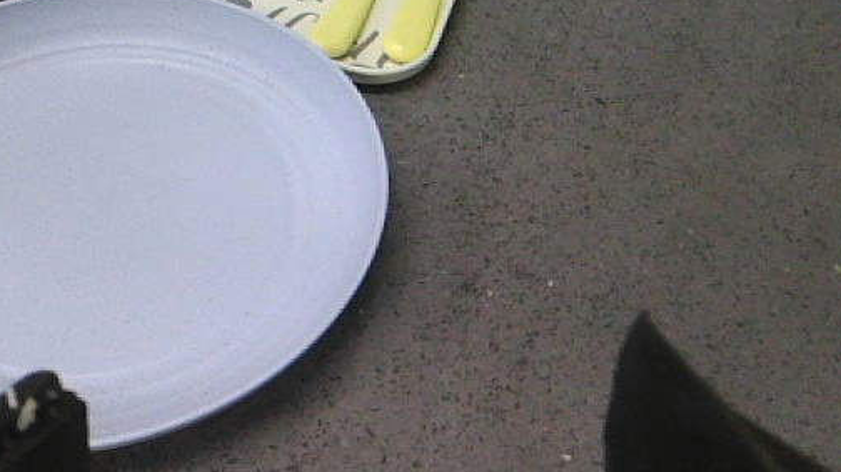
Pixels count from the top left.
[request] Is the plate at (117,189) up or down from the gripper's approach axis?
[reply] down
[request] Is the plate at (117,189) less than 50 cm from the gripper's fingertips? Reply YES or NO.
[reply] YES
